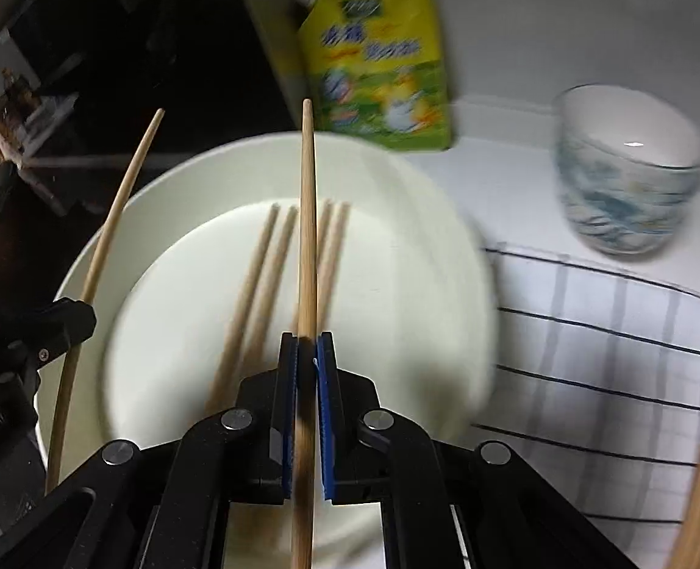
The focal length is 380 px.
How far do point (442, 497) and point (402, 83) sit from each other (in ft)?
1.033

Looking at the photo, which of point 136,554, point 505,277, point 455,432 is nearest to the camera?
point 136,554

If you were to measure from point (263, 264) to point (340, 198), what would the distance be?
76 millimetres

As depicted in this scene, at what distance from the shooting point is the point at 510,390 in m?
0.209

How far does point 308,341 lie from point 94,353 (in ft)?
0.729

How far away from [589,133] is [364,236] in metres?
0.188

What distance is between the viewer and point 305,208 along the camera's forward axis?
15.2cm

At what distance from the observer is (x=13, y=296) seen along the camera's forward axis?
21.7 centimetres

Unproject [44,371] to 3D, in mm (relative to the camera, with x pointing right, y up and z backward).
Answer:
(-207, -65, -190)

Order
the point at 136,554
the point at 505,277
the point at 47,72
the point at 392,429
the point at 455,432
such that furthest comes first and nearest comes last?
1. the point at 47,72
2. the point at 505,277
3. the point at 455,432
4. the point at 392,429
5. the point at 136,554

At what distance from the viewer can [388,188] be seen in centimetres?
23.8

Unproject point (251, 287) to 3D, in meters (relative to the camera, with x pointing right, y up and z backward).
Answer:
(-0.069, -0.002, -0.257)

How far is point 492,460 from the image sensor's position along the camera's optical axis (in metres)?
0.069

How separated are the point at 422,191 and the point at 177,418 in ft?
0.682

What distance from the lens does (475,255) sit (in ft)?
0.564

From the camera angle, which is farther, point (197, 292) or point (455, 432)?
point (197, 292)

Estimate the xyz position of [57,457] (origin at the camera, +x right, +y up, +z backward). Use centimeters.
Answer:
(-11.9, -7.6, -10.9)

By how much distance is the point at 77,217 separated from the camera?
12.89 inches

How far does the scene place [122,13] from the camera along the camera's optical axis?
0.235 metres

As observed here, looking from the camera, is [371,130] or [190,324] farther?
[371,130]

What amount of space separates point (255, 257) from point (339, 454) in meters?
0.214

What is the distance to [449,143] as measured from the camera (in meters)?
0.328

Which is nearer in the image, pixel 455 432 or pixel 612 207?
pixel 455 432
